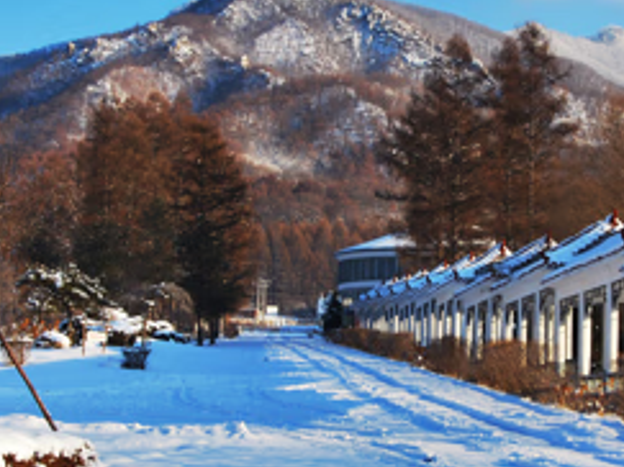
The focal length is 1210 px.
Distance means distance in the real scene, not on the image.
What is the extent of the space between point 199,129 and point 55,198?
16117mm

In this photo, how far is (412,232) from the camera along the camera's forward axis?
56.0m

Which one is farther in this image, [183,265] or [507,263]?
[183,265]

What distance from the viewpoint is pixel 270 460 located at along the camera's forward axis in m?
12.8

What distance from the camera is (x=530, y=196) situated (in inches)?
2000

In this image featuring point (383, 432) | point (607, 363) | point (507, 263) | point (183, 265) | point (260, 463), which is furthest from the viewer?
point (183, 265)

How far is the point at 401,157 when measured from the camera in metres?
56.1

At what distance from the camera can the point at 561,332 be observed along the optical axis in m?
31.3

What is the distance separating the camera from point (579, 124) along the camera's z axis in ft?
165

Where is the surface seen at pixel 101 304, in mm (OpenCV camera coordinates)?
(-9265, 3116, 54845)

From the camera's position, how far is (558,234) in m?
56.2

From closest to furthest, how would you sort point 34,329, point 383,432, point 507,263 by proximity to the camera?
1. point 383,432
2. point 507,263
3. point 34,329

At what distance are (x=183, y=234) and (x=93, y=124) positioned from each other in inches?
342

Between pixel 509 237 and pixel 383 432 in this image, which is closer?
pixel 383 432

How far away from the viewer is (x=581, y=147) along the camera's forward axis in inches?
2221

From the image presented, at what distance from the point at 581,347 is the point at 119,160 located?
46.5 m

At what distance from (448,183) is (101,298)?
15931mm

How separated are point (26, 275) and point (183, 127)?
3112 cm

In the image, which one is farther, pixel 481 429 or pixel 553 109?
pixel 553 109

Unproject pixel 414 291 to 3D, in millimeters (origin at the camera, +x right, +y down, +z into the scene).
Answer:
(4727, 2660, 55362)

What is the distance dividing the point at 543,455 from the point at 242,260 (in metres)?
65.7

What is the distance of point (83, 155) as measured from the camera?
239 ft

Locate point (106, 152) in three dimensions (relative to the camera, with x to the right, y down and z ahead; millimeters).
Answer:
(-11711, -4663, 70739)
